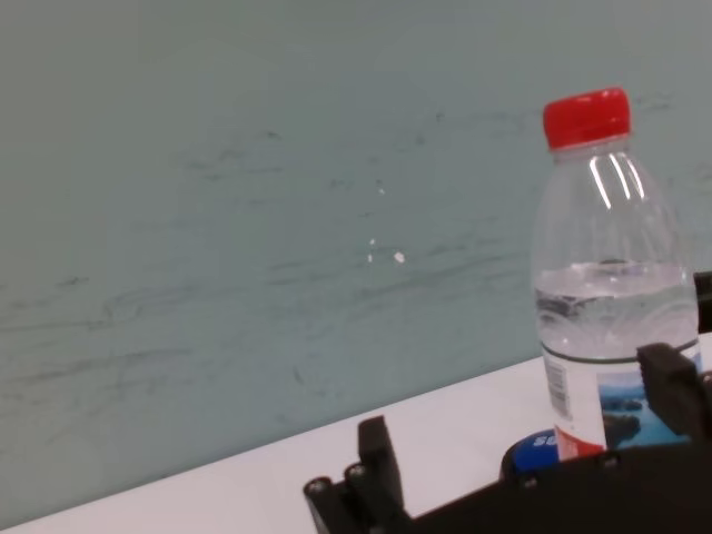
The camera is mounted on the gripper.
Tell me the distance from the viewpoint to the button at [536, 451]. (in cm) Answer in a sentence. In this image, the depth of the button at [536, 451] is roughly 37.4 cm.
From this vantage point, how far off is pixel [26, 357] (cm)? Answer in a sentence. The image puts pixel [26, 357] at a depth of 47.2 cm.
Estimate the camera's range to pixel [280, 452]. (in cm) Answer in a sentence. Pixel [280, 452] appears at a camera distance of 52.0 cm.
